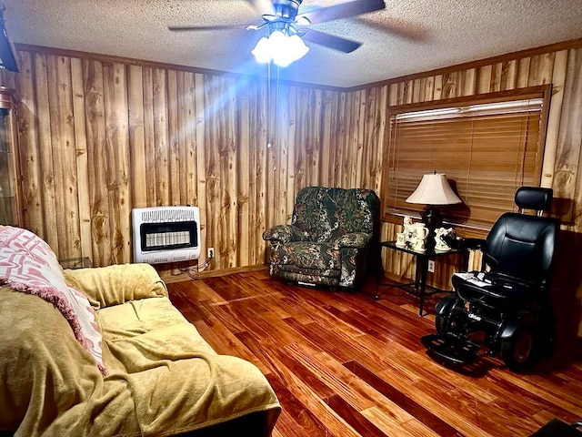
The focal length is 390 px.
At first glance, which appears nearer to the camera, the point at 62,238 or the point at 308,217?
the point at 62,238

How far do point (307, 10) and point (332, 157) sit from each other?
2.76 m

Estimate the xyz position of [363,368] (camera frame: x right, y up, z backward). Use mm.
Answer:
(483, -1000, -2629)

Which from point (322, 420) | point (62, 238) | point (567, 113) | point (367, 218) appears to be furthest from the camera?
point (367, 218)

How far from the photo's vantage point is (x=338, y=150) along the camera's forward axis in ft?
16.8

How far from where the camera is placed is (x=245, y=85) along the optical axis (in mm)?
4438

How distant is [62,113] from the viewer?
3578 mm

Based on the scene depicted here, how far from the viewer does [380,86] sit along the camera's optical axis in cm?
452

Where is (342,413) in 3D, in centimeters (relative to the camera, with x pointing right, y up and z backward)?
(28, -107, -216)

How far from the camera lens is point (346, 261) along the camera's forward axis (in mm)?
4012

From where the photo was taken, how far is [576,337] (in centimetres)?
301

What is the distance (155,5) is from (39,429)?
91.6 inches

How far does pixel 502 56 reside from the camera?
3.31 meters

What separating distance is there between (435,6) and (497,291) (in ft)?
6.11

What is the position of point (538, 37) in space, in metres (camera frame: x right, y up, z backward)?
(1.80, 1.31, -2.85)

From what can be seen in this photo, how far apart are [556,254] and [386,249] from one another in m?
1.82

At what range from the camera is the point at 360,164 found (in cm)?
490

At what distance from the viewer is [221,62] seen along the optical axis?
379 cm

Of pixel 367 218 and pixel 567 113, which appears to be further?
pixel 367 218

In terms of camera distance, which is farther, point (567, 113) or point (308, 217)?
point (308, 217)

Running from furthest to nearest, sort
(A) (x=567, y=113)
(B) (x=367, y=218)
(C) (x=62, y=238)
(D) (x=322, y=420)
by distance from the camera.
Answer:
1. (B) (x=367, y=218)
2. (C) (x=62, y=238)
3. (A) (x=567, y=113)
4. (D) (x=322, y=420)

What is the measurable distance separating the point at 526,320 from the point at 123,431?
280cm

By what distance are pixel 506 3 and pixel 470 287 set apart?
5.95 feet
